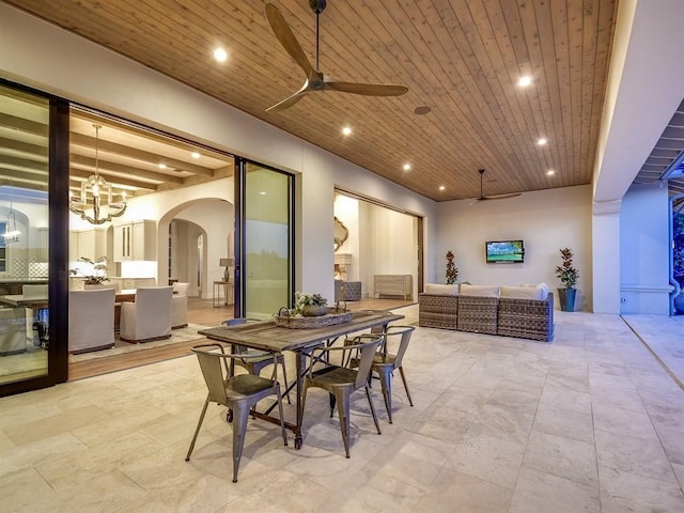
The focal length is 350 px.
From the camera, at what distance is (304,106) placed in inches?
186

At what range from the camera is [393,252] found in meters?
11.7

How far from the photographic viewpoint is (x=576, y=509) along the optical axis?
1.71 m

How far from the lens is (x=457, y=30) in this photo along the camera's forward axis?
125 inches

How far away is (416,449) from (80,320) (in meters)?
4.44

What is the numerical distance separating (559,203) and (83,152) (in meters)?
11.2

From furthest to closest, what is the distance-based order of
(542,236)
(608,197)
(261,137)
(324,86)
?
(542,236) > (608,197) > (261,137) > (324,86)

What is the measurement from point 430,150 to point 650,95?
3.56 m

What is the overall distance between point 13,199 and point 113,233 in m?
7.29

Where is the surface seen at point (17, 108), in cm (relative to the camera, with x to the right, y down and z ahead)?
(-299, -137, 322)

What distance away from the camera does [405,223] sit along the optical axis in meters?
11.6

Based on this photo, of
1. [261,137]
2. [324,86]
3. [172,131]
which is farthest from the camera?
[261,137]

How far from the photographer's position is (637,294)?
329 inches

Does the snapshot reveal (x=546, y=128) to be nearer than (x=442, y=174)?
Yes

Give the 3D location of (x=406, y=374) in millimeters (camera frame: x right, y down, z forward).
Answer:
(709, 1295, 3822)

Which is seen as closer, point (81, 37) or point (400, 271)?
point (81, 37)

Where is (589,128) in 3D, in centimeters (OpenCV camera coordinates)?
(389, -201, 548)

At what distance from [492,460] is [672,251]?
9.25m

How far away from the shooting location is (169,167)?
23.4 feet

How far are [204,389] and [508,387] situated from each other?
294 centimetres

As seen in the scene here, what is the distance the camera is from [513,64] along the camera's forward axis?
371cm

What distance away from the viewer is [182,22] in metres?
3.06

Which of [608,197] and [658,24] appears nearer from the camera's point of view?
[658,24]
